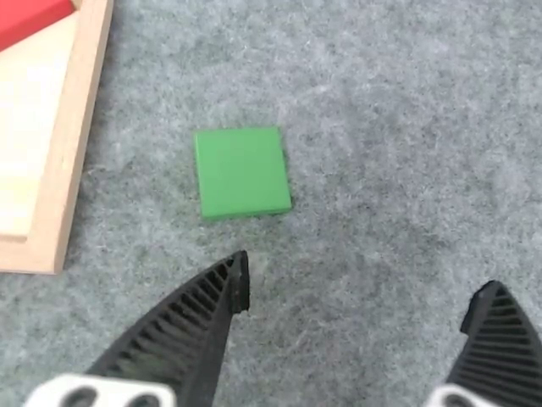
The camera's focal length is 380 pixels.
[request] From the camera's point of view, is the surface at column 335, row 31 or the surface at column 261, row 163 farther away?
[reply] The surface at column 335, row 31.
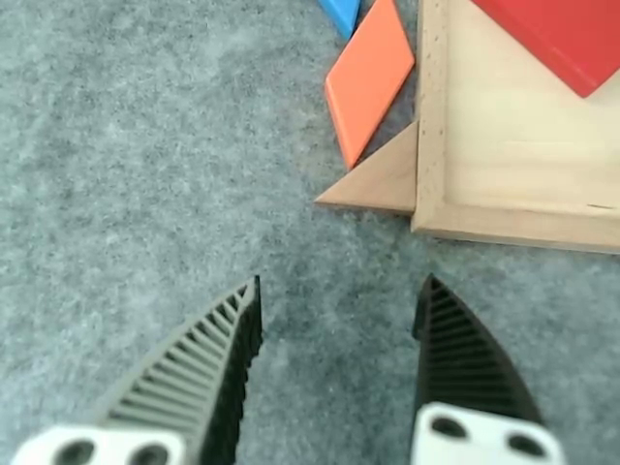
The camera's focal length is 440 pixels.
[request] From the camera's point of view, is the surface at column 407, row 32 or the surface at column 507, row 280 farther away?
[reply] The surface at column 407, row 32.
